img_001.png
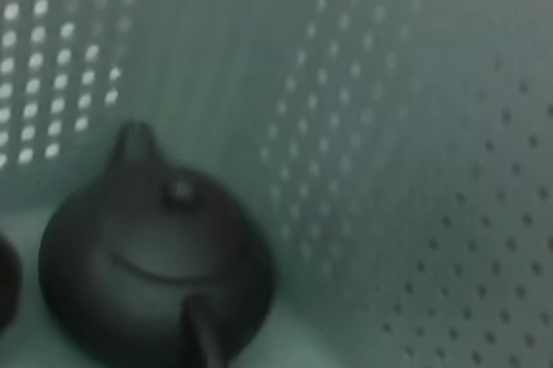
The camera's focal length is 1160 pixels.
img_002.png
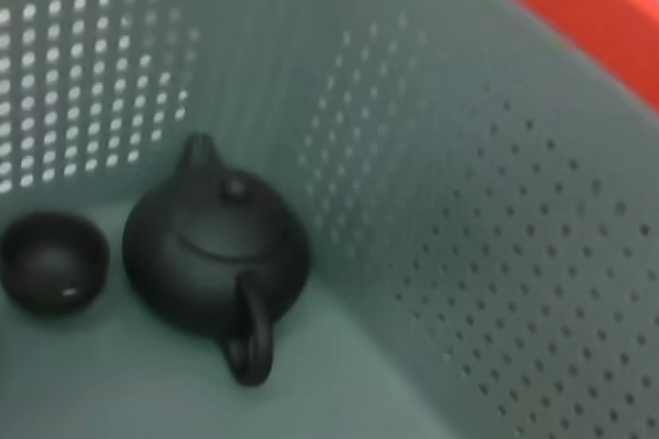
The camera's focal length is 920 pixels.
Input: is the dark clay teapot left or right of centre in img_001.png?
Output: left
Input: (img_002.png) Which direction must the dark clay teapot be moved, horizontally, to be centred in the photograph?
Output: right
